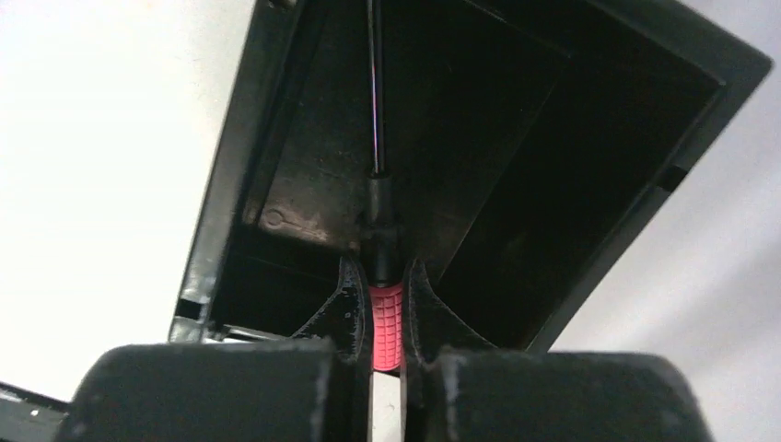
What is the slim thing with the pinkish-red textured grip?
It looks like a screwdriver with a long thin shaft.

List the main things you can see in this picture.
screwdriver, black tray, gripper fingers, white surface

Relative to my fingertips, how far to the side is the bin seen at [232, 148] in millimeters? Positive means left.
40

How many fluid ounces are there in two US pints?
32 US fluid ounces

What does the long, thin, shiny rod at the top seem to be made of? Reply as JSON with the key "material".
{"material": "metal"}

